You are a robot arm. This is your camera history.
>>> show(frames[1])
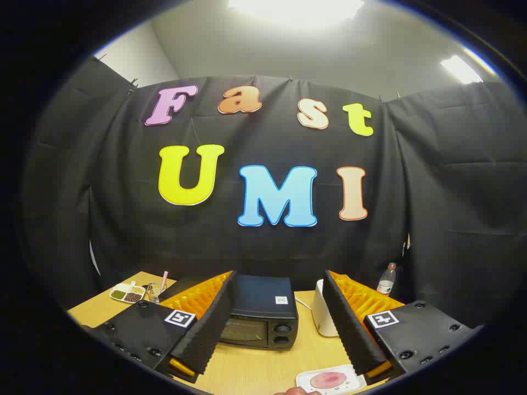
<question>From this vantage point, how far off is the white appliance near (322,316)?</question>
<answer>About 36.5 centimetres</answer>
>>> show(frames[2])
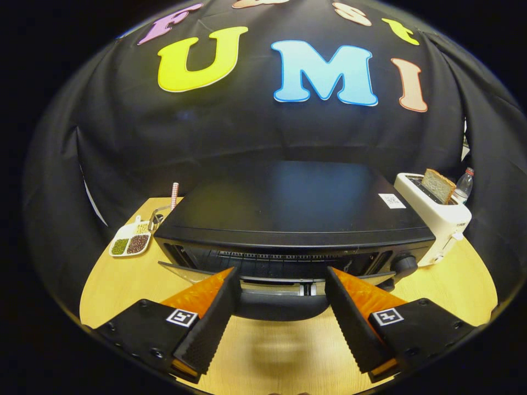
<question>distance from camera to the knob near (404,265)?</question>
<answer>About 12.9 centimetres</answer>
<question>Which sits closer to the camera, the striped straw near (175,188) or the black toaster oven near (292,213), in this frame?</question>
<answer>The black toaster oven</answer>
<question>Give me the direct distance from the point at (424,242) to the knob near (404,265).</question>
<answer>About 3.6 centimetres</answer>
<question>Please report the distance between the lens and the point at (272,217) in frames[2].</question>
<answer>About 18.0 centimetres</answer>
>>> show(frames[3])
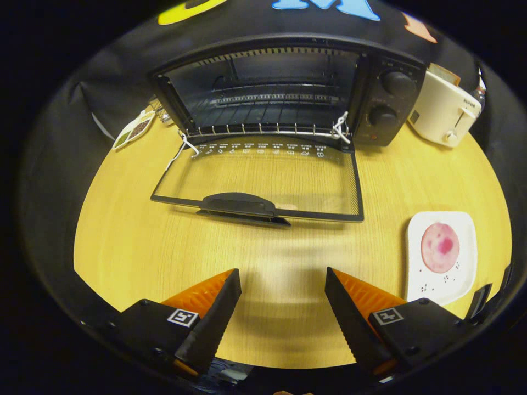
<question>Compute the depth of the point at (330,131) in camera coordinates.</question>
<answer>About 19.9 centimetres</answer>
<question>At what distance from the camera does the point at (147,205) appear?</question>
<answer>About 25.7 centimetres</answer>
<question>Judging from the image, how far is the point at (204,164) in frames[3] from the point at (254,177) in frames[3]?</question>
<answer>About 9.3 centimetres</answer>
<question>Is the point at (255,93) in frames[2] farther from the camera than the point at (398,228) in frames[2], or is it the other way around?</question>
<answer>The point at (255,93) in frames[2]</answer>
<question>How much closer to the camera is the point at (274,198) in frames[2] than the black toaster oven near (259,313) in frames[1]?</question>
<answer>7.5 centimetres</answer>
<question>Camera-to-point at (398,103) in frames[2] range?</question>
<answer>About 38.1 centimetres</answer>
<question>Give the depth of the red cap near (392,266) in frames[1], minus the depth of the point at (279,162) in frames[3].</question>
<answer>20.8 centimetres</answer>
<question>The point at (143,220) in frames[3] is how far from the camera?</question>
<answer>About 24.4 centimetres</answer>
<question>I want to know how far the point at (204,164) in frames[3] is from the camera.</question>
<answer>About 27.0 centimetres</answer>
